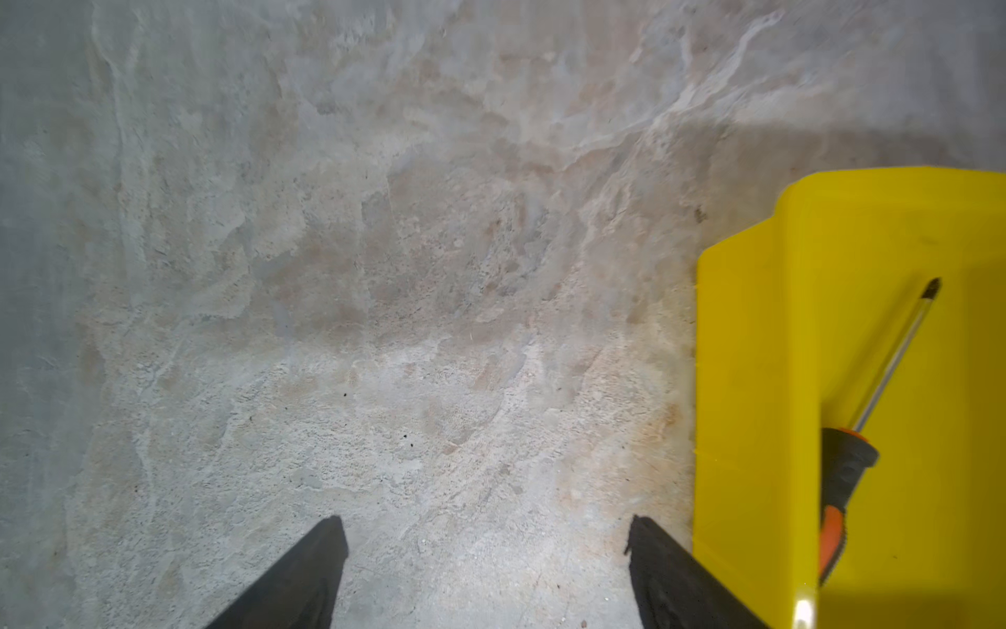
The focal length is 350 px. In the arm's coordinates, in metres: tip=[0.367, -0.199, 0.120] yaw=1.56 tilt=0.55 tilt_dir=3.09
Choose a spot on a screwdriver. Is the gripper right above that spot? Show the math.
Screwdriver: pixel (850, 455)
Spot straight below the gripper: (484, 434)
Error right in the picture ≈ 0.196 m
Error up in the picture ≈ -0.007 m
Picture right, in the arm's axes = (cos(yaw), sin(yaw)) = (cos(1.56), sin(1.56)) = (0.011, 1.000)
Picture up, in the arm's axes = (-sin(yaw), cos(yaw)) = (-1.000, 0.011)
Move = error right · picture right + error up · picture up = 0.196 · (0.011, 1.000) + (-0.007) · (-1.000, 0.011) = (0.009, 0.196) m
New position = tip + move = (0.367, -0.199) + (0.009, 0.196) = (0.376, -0.003) m
Length of the move = √(0.009² + 0.196²) = 0.196 m
Lined up (within 0.02 m)? 0.196 ≥ 0.02, so no
